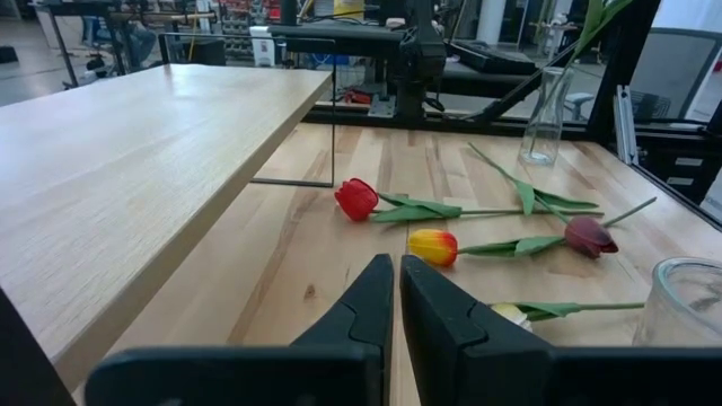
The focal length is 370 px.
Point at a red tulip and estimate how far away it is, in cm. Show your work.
Pixel: (355, 197)
Edges: (342, 184), (371, 213)
Span in pixels = √((371 - 342)² + (213 - 184)²) = 41 px
Physical span ≈ 4.6 cm
Depth = focal length × physical span / span in pixels = 370 × 4.6 / 41 = 41.5 cm
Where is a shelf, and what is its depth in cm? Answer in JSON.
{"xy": [134, 158], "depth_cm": 17.7}
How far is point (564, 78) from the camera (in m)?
0.529
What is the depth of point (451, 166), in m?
0.552
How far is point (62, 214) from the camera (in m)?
0.131
